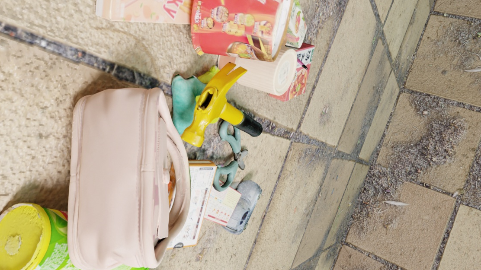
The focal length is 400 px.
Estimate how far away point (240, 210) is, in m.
0.840
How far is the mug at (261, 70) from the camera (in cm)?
65.7
